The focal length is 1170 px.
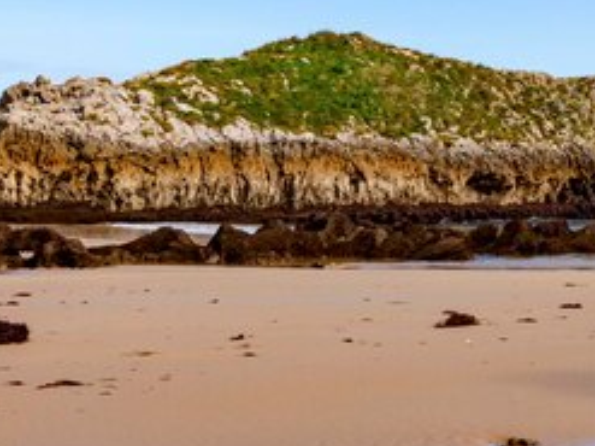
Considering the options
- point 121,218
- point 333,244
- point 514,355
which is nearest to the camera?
point 514,355

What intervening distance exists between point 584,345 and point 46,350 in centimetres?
503

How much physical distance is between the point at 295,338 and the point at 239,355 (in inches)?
51.4

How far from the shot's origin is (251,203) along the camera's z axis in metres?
70.7

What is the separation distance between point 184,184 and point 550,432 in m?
62.6

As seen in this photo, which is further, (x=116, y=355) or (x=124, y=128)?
(x=124, y=128)

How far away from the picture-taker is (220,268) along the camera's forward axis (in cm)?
2445

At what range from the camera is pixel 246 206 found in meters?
70.2

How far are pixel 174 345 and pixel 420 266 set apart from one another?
51.6 feet

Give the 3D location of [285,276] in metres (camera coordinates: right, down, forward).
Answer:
(-0.21, 1.00, 21.97)

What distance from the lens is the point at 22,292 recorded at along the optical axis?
17.4 metres

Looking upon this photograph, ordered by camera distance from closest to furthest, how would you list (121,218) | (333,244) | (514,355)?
(514,355)
(333,244)
(121,218)

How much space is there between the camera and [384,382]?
8.73 meters

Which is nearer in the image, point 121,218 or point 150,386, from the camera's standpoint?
point 150,386

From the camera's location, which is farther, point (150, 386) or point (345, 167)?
point (345, 167)

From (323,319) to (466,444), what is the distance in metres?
7.08

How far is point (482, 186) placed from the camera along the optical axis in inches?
3073

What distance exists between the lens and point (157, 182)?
67853 mm

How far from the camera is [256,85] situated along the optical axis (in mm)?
80492

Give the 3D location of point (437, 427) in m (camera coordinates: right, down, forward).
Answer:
(0.84, 1.23, 6.98)

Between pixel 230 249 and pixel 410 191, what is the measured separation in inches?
1972

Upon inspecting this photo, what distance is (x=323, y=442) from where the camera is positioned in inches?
259

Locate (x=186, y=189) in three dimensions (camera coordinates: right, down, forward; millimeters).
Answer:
(-6409, -1962, 68914)
